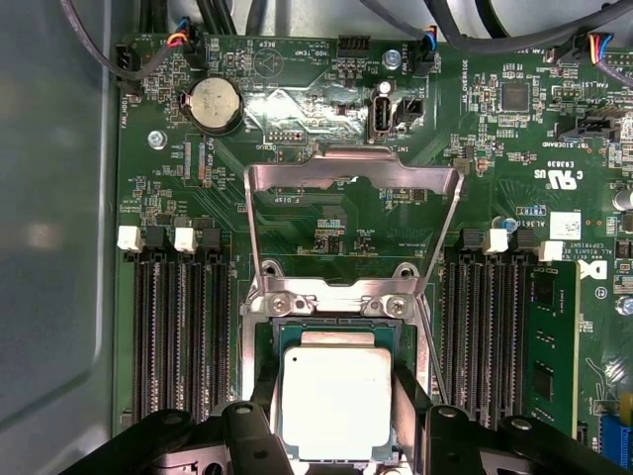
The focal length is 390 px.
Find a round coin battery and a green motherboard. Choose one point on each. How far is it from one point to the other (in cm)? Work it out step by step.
Round coin battery: pixel (216, 104), depth ≈ 15.6 cm
Green motherboard: pixel (396, 212), depth ≈ 16.2 cm
Difference across the image ≈ 8.4 cm
Depth difference = 16.2 - 15.6 = 0.6 cm
Total distance = sqrt(difference across the image^2 + depth difference^2) = sqrt(8.4^2 + 0.6^2) = 8.4 cm
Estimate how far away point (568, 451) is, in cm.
8.7
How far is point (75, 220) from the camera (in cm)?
13.8
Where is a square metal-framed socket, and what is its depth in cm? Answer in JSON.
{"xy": [331, 298], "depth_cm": 15.7}
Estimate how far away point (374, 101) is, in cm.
14.9
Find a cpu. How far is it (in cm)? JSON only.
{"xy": [333, 404], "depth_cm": 15.4}
